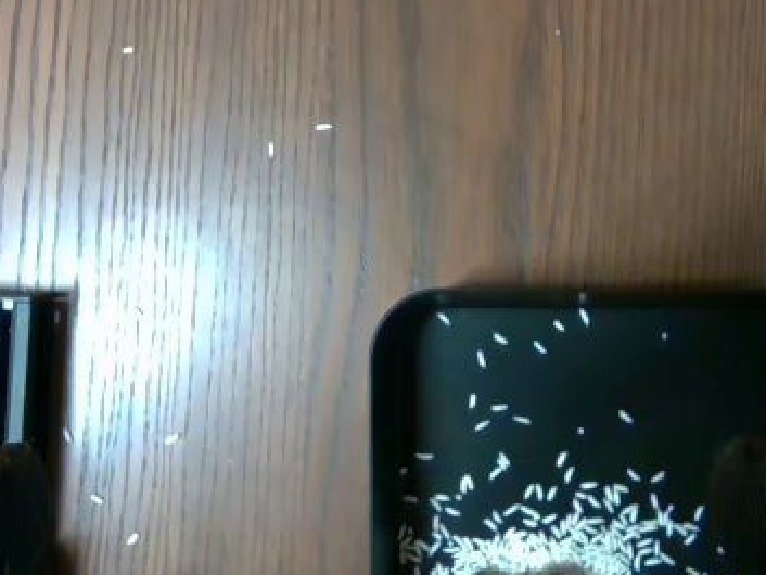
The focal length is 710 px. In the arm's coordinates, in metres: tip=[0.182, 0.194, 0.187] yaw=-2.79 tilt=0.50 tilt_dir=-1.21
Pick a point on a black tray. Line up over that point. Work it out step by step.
Black tray: pixel (691, 359)
Where the gripper would land: (379, 341)
Offset right in the image ≈ 0.128 m
Offset up in the image ≈ -0.010 m
Image right, in the arm's axes = (cos(yaw), sin(yaw)) = (cos(-2.79), sin(-2.79)) = (-0.939, -0.344)
Image up, in the arm's axes = (-sin(yaw), cos(yaw)) = (0.344, -0.939)
Move = offset right × image right + offset up × image up = 0.128 × (-0.939, -0.344) + (-0.010) × (0.344, -0.939) = (-0.124, -0.035) m
Target = tip + move = (0.182, 0.194) + (-0.124, -0.035) = (0.058, 0.159) m
Length of the move = √((-0.124)² + (-0.035)²) = 0.129 m
Lined up to begin with (within 0.02 m)? 0.129 ≥ 0.02, so no
